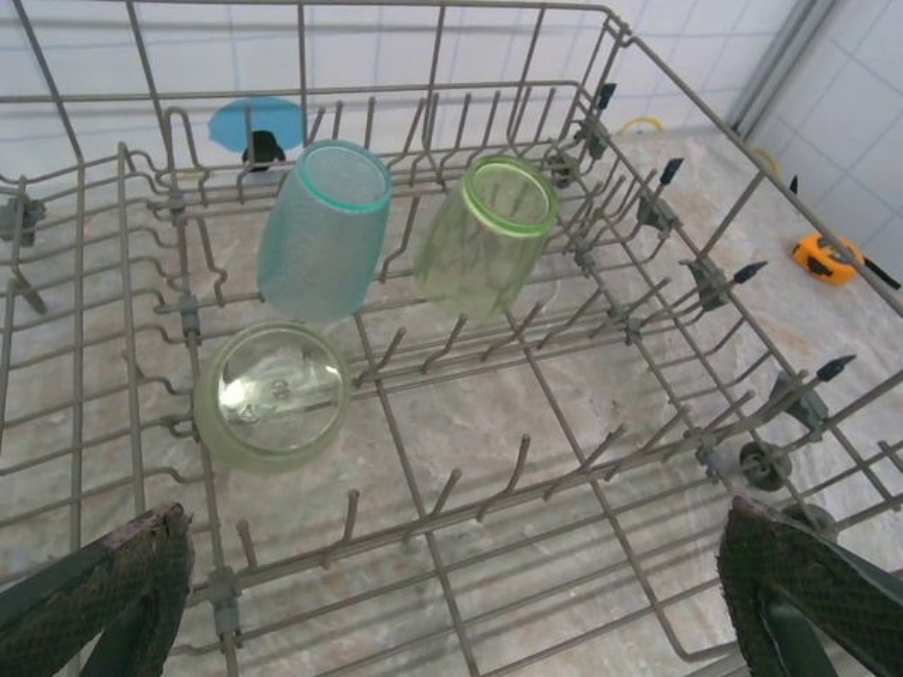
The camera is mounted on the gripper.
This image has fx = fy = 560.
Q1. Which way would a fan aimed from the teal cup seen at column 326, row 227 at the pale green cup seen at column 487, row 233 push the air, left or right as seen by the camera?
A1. right

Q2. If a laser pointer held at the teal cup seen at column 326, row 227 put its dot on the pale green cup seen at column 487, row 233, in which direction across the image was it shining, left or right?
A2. right

